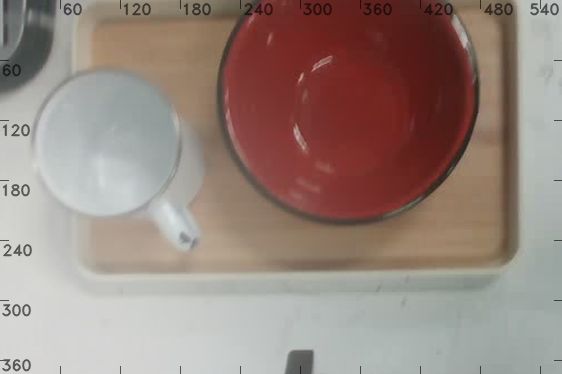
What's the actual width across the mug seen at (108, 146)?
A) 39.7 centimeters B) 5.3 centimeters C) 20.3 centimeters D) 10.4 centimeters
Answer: D
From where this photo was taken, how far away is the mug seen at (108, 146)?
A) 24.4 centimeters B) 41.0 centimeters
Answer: B
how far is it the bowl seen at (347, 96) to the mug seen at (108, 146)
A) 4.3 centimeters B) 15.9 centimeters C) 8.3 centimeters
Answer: B
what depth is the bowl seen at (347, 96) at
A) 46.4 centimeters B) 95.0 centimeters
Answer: A
